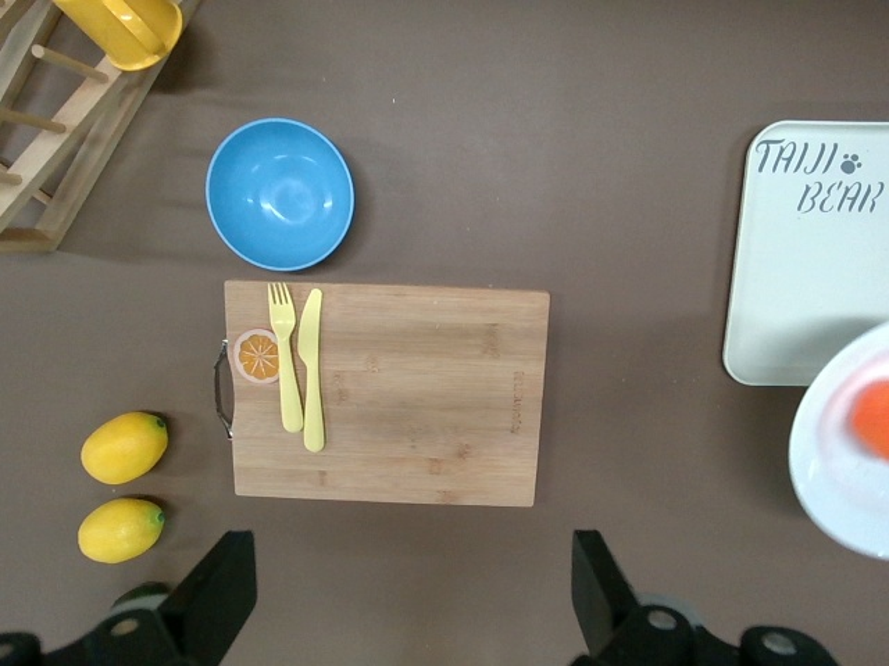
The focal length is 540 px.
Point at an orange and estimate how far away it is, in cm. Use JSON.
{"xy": [254, 354], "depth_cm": 55.3}
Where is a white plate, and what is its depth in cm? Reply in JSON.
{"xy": [810, 283], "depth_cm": 54.7}
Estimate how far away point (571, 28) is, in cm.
50.5
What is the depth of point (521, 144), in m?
0.526
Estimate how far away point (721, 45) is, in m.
0.506
